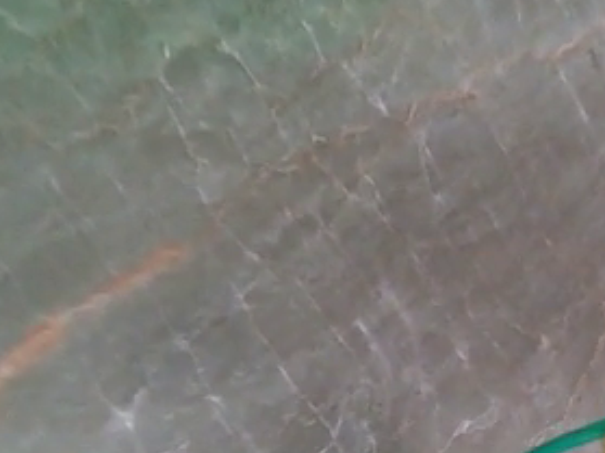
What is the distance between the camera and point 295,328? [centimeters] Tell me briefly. Maybe 21.7 centimeters.
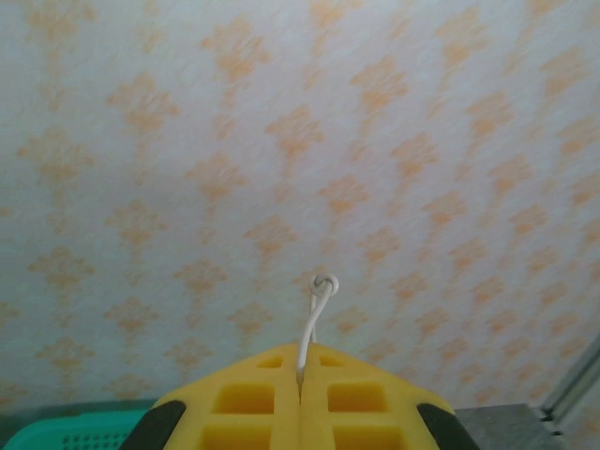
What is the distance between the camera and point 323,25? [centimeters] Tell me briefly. Maybe 32.8 centimeters.
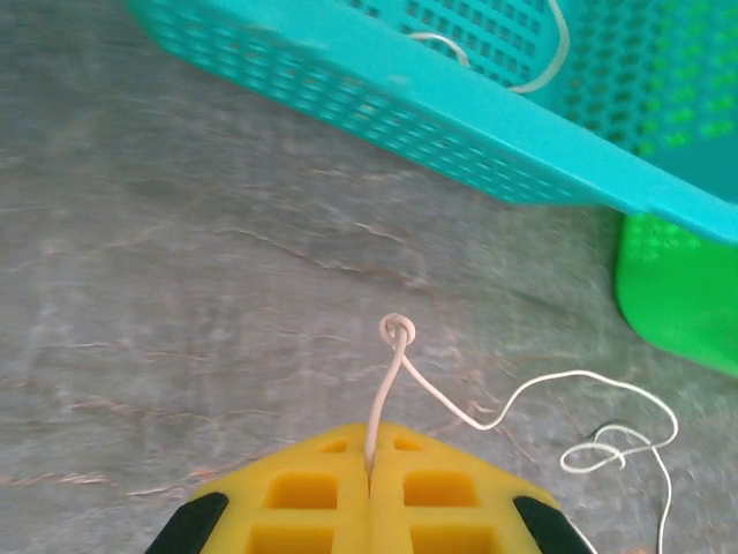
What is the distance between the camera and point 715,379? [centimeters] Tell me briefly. Maybe 27.5 centimeters.
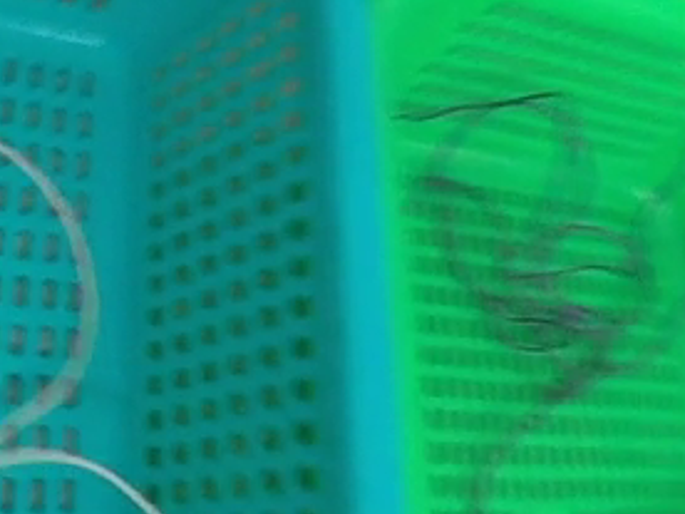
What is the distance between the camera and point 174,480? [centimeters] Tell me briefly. Maybe 28.4 centimeters.
